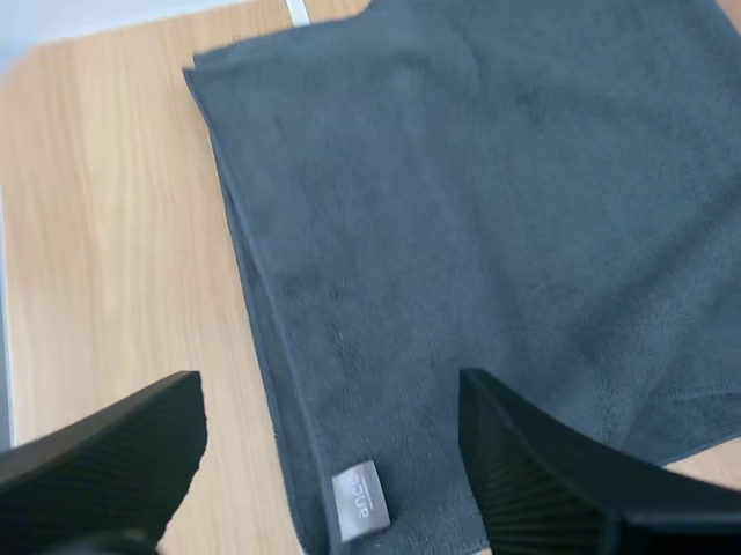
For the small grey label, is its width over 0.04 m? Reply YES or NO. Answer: NO
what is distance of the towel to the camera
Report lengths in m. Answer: It's 0.297 m away.
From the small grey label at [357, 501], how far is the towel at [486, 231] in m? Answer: It comes to 0.183 m.
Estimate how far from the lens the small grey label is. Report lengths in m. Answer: 0.253 m.
